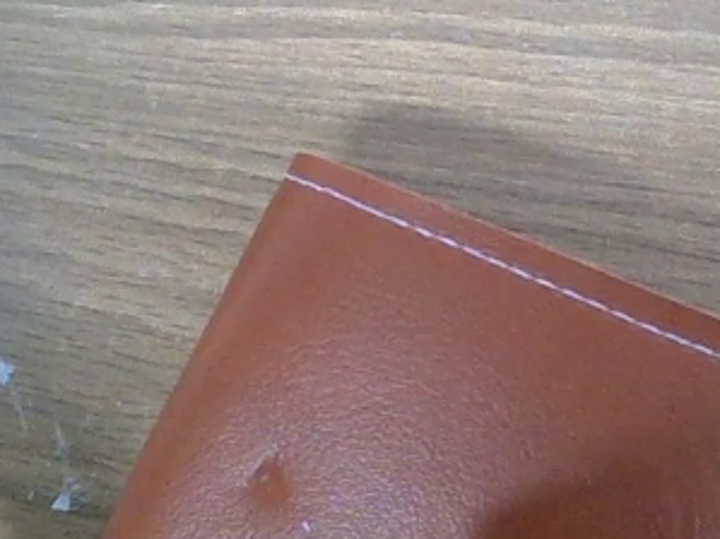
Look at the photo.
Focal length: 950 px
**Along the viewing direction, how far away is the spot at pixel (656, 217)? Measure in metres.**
0.119 metres

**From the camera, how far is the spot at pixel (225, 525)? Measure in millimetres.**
111 millimetres

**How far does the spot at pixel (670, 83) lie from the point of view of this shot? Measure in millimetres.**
123 millimetres

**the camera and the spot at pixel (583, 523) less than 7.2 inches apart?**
yes

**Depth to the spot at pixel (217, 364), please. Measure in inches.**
4.5 inches

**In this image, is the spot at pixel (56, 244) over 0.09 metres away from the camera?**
yes

